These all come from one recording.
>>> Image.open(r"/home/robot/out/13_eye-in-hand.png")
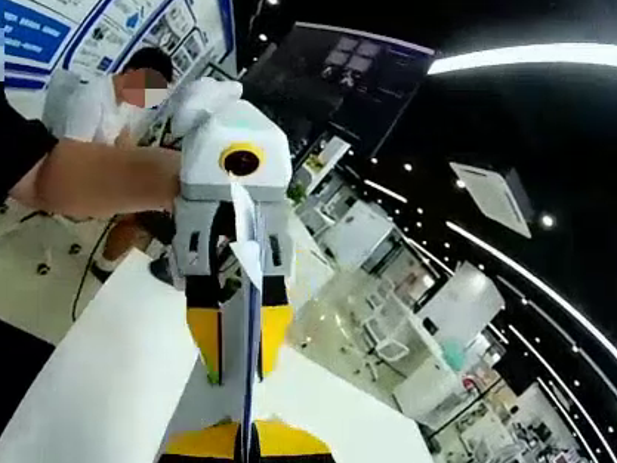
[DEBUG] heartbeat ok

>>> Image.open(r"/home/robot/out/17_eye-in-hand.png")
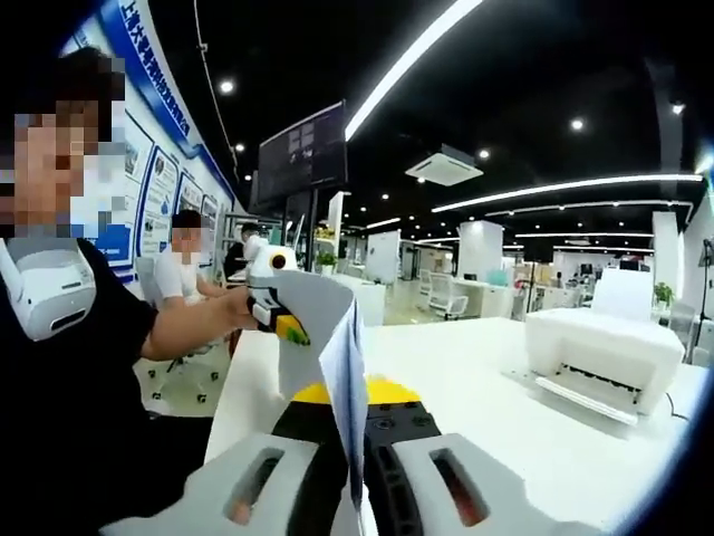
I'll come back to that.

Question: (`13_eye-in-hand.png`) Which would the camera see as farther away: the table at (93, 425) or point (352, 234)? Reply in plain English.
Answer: Between the table at (93, 425) and point (352, 234), the one lying at greater depth is point (352, 234).

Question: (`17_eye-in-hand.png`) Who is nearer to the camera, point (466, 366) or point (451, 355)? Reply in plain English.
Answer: Of point (466, 366) and point (451, 355), the lower depth value goes to point (466, 366).

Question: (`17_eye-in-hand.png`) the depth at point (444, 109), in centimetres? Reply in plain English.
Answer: The camera depth at point (444, 109) is 222.4 cm.

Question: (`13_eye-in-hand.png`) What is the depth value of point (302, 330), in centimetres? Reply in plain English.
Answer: Seen from the camera, point (302, 330) lies at a depth of 308.8 cm.

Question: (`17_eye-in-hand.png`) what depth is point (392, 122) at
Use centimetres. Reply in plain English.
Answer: The image puts point (392, 122) at a depth of 268.0 cm.

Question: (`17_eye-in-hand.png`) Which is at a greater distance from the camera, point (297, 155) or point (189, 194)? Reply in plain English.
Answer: Of the pair point (297, 155) and point (189, 194), the one farther out is point (189, 194).

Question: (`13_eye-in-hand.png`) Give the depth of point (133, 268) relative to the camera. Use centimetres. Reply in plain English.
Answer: The estimated depth of point (133, 268) from the camera is 57.4 cm.

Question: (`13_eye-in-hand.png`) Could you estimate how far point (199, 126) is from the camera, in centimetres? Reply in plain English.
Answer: From the look of it, point (199, 126) is 18.9 cm from the camera.

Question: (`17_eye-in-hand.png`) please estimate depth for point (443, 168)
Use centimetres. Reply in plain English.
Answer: From the look of it, point (443, 168) is 307.2 cm from the camera.

